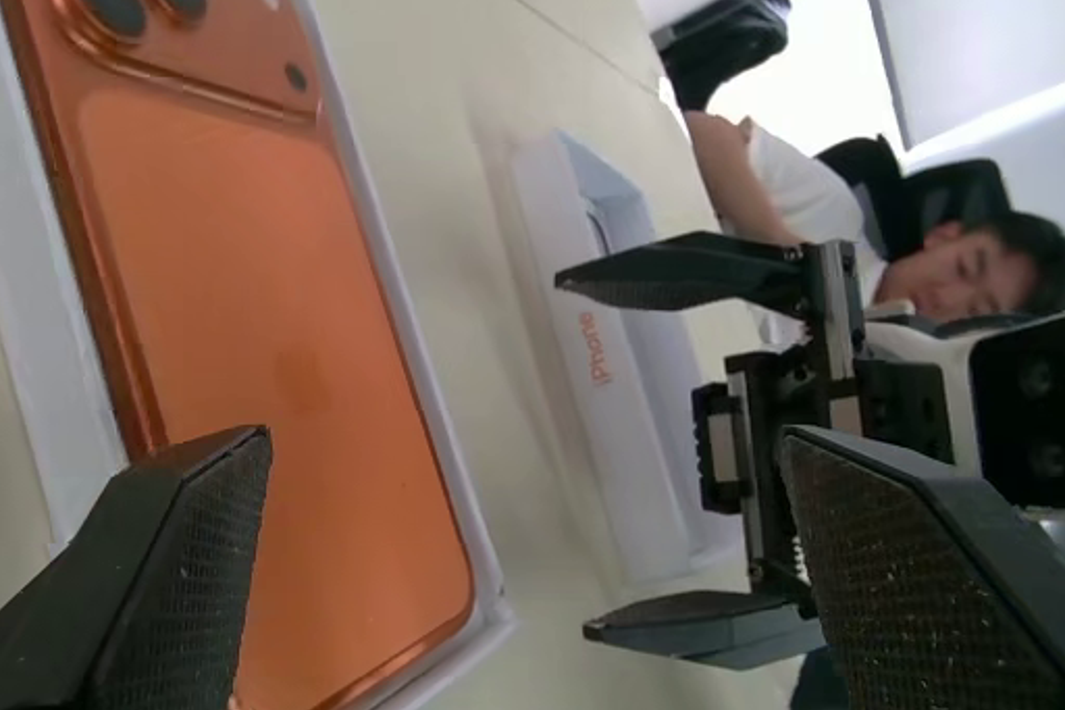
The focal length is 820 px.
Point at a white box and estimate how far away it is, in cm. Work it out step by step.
Pixel: (631, 365)
Edges: (571, 138), (686, 573)
Size in pixels = sqrt((686 - 571)**2 + (573 - 138)**2) = 450 px
Real size ~ 17.9 cm
Distance = focal length * real size / size in pixels = 820 * 17.9 / 450 = 32.6 cm
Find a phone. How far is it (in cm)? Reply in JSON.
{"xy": [165, 53], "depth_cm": 14.4}
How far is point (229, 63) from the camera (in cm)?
15.9
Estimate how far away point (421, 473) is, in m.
0.17
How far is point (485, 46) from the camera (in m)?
0.35
